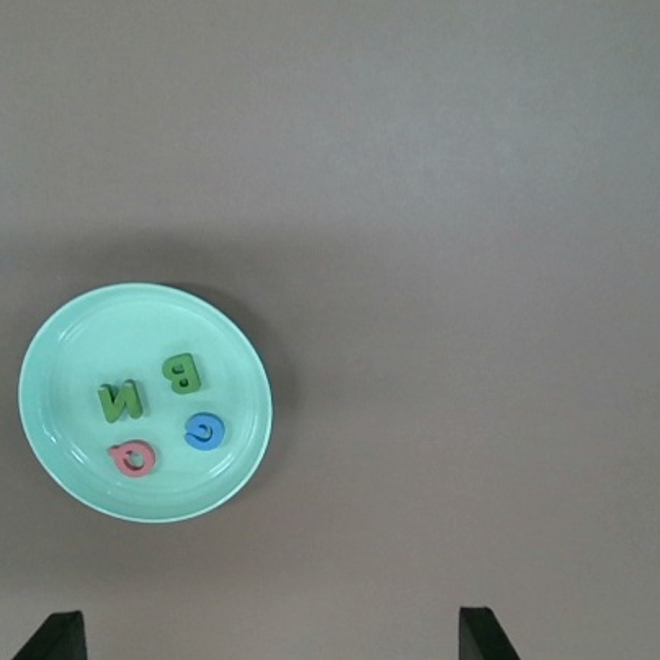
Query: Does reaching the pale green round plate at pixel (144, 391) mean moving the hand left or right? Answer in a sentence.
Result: I'd say left.
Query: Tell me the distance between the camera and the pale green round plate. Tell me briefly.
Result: Approximately 51.3 centimetres.
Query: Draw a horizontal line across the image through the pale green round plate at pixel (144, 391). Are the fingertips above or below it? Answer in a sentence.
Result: In the image, the fingertips are below the pale green round plate at pixel (144, 391).
